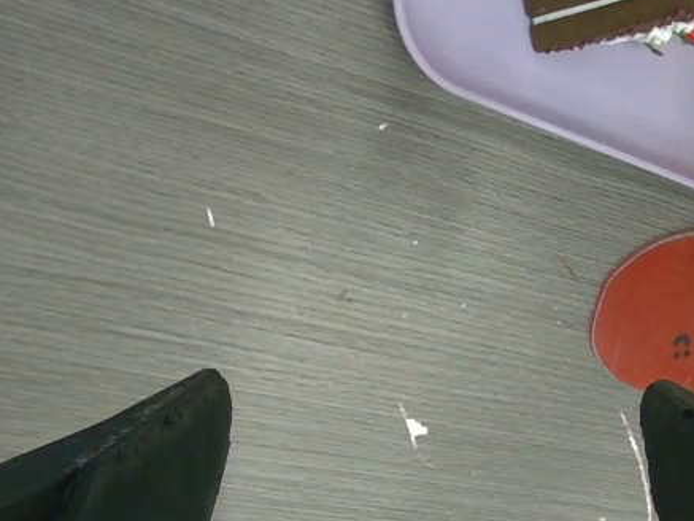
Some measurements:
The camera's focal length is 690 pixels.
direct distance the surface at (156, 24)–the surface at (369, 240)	10.1 cm
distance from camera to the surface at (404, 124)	25.2 cm
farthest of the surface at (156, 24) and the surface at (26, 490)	The surface at (156, 24)
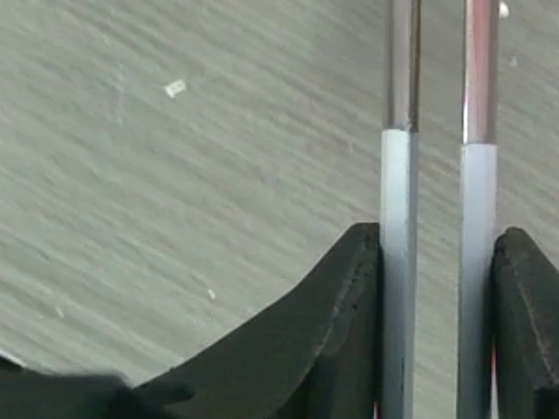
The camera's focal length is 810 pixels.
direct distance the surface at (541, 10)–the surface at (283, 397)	20.9 cm
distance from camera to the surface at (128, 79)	27.7 cm
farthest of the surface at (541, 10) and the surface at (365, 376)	The surface at (541, 10)
